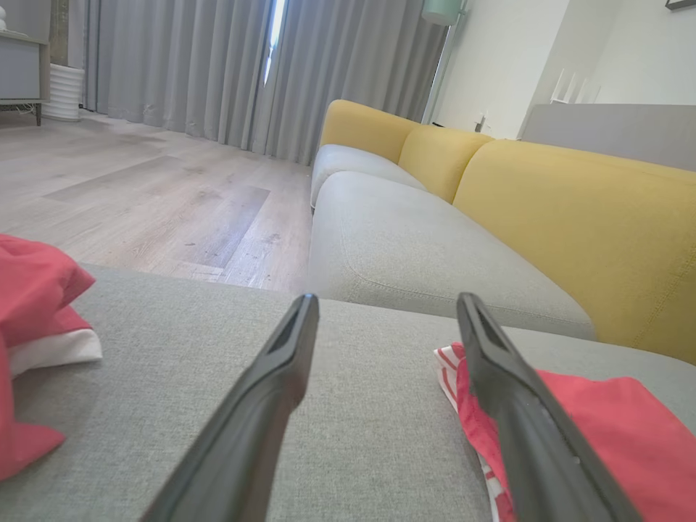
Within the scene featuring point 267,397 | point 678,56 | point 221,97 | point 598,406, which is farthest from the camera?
point 221,97

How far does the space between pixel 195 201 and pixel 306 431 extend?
5.621 ft

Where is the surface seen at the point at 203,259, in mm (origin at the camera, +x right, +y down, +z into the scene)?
(-474, -2, 1220)

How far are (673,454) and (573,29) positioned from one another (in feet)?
6.60

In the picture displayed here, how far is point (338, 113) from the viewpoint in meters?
2.65

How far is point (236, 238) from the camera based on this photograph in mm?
1460

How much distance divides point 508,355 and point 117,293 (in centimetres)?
34.3

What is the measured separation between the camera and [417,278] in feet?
2.00

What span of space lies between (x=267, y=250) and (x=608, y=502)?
1407 millimetres

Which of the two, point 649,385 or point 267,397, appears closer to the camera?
point 267,397

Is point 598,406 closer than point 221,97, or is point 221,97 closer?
point 598,406

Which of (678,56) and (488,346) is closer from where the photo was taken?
(488,346)

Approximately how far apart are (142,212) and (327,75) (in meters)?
2.41

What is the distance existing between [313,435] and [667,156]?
1.28 metres

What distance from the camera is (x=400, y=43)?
10.558 ft

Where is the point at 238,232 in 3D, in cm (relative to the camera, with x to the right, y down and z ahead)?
(-45.1, -11.7, 152.6)

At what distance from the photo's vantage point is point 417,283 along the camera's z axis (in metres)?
0.60

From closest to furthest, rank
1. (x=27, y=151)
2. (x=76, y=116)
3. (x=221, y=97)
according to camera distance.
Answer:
(x=27, y=151) < (x=76, y=116) < (x=221, y=97)

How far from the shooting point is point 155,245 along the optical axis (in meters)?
1.24

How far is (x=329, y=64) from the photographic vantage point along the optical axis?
3253 mm

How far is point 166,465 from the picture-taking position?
0.18 metres

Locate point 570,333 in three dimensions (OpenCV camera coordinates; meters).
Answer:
(0.431, 0.140, 0.640)

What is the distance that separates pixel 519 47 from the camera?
1.89 m
